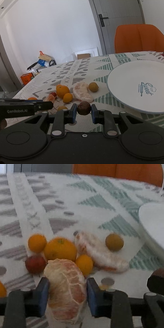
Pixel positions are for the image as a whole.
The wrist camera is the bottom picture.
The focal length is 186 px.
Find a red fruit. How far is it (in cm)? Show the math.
Pixel: (35, 263)
Opposite edges: (27, 271), (43, 257)
Apparent size = √((43 - 27)² + (271 - 257)²) = 21 px
Physical size ≈ 2.5 cm
Distance = focal length × physical size / apparent size = 186 × 2.5 / 21 = 22.1 cm
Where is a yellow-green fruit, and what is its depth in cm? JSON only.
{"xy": [114, 242], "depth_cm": 26.6}
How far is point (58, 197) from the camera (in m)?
0.38
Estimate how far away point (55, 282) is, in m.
0.14
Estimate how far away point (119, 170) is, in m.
0.81
